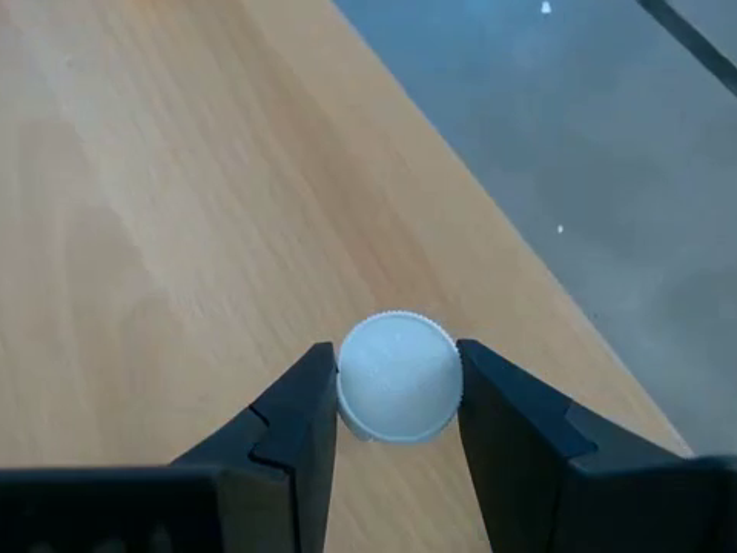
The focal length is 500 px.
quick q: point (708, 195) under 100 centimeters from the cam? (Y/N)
N
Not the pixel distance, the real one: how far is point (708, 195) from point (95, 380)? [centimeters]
About 151.8 centimeters.
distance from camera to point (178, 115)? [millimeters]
I'd say 185 millimeters.
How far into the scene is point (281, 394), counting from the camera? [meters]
I'd estimate 0.078 meters.
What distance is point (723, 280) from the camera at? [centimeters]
123.2 centimeters.
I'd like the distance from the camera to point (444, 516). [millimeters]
It's about 148 millimeters away.
